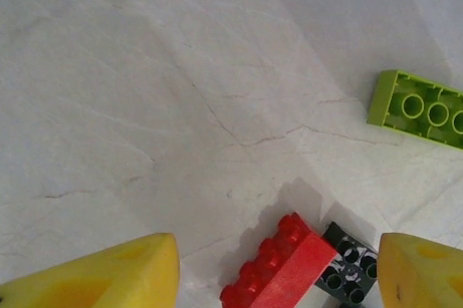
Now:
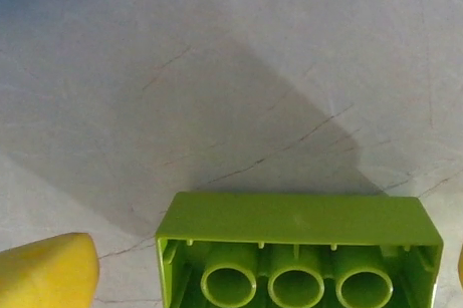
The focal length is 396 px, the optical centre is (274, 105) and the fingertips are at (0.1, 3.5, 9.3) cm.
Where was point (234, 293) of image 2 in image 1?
[413, 111]
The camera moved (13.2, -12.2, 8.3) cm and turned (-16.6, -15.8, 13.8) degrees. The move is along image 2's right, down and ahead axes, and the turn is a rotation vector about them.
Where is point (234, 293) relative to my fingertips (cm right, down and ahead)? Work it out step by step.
Same point in image 1: (413, 111)
Lens distortion: small
Without the rotation = (413, 111) rotated by (16.6, 15.8, -13.8) degrees = (546, -72)
Parallax in y = -72 - 293 = -365 px
Pixels from centre = -72 - 105 = -177 px
Depth = (focal length * move down - pixels from centre * move ahead) / parallax = (396 * (-12.2) - (-177) * 8.3) / (-365) = (-4831.2 - (-1469.1)) / (-365) = -3362.1 / (-365) = 9.2 cm
Right of the camera = (x - centre x) * depth / focal length = (234 - 274) * 9.2 / 396 = -0.9 cm
Down from the camera = (y - centre y) * depth / focal length = (293 - 105) * 9.2 / 396 = 4.4 cm
Offset = (right, down, depth) - fingertips = (-0.9, 4.4, 9.2) - (0.1, 3.5, 9.3) = (-1.0, 0.9, -0.1) cm
Would closing now pinch that exact spot? yes
